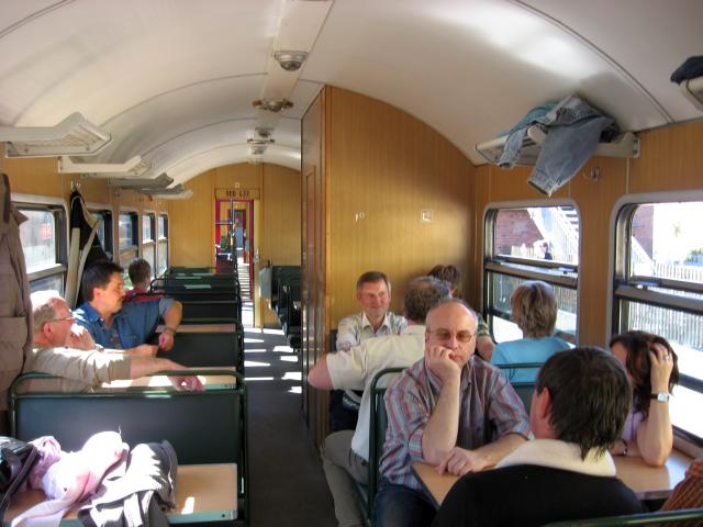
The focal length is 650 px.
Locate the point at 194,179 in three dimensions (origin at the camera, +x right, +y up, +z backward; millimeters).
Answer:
(-3147, 1690, -13055)

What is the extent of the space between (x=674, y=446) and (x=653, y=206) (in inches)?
47.9

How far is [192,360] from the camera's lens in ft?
16.2

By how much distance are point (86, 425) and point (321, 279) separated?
2591mm

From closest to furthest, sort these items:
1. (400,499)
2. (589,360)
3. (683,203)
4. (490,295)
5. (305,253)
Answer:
1. (589,360)
2. (400,499)
3. (683,203)
4. (490,295)
5. (305,253)

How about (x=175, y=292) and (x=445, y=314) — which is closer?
(x=445, y=314)

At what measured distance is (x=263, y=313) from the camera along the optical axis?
12.5 metres

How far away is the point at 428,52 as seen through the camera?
13.1 ft

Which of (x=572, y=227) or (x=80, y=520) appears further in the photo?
(x=572, y=227)

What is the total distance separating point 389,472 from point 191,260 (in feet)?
35.7

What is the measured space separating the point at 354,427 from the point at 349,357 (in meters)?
1.00

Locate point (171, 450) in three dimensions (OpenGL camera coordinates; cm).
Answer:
(-72, -76, -262)

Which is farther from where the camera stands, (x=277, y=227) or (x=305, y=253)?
(x=277, y=227)

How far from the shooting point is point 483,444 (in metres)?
2.69

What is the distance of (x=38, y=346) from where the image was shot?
3436mm

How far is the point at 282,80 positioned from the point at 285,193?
314 inches

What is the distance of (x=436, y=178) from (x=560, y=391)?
386 centimetres

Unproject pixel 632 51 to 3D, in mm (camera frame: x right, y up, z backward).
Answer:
(1241, 940, -2871)

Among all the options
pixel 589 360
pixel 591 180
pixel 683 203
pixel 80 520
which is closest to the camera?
pixel 589 360

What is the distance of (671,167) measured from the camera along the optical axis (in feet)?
10.3

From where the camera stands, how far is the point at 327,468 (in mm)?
3633

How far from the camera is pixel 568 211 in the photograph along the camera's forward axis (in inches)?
165

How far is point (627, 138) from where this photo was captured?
3395mm
